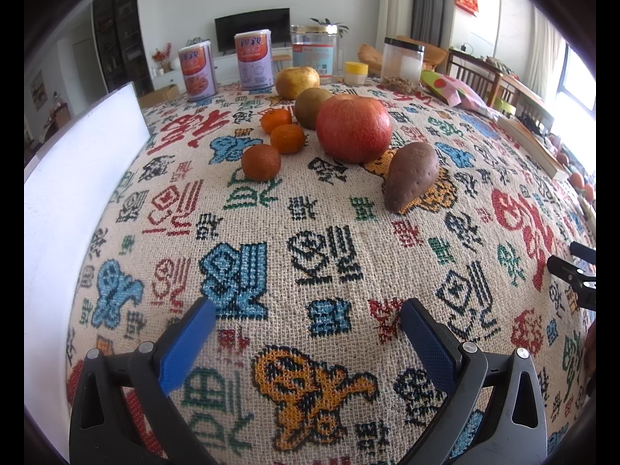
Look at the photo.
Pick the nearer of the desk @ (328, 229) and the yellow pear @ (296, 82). It looks like the desk is nearer.
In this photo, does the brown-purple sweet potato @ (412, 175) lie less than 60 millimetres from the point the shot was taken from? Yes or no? no
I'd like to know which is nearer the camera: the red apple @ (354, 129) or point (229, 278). Point (229, 278), by the look of it.
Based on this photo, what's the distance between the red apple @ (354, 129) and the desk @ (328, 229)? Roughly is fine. About 80 millimetres.
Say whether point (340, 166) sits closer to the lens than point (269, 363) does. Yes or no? no
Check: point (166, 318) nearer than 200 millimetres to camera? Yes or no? yes
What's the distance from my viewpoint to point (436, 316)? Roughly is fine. Estimated at 104 millimetres.
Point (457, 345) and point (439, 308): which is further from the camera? Point (439, 308) is further away.
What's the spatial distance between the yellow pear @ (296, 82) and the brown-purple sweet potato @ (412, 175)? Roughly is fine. It's about 230 millimetres.
